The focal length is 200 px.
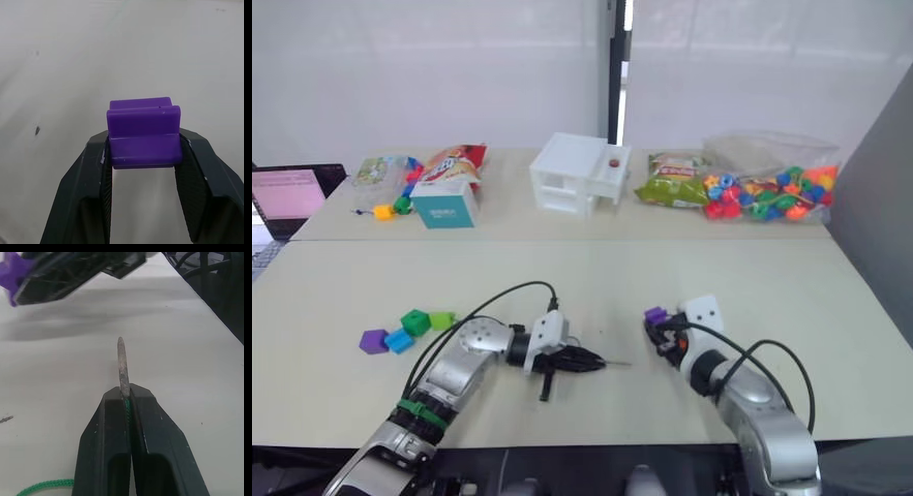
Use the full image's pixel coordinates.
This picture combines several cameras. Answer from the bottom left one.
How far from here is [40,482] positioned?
0.08m

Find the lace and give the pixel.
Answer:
[125,407]

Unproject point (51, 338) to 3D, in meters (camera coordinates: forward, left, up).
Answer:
(0.150, 0.054, 0.027)

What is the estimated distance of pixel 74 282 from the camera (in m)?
0.13

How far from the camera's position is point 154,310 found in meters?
0.19

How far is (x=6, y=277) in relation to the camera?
0.12 m

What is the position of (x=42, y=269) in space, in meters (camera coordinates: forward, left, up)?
(0.116, 0.047, 0.063)

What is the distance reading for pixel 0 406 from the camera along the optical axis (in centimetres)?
11.0

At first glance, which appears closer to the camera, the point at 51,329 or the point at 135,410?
the point at 135,410

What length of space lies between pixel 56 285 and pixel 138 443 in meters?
0.11

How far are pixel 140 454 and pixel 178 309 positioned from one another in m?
0.17

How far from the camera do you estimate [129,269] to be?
0.493 ft

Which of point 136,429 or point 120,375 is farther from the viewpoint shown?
point 120,375

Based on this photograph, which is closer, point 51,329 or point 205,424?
point 205,424

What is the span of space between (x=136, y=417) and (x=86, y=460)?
2.2 cm

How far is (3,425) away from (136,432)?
77 millimetres

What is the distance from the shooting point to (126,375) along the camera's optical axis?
10.0 centimetres

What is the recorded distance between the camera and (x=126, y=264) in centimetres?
14.2
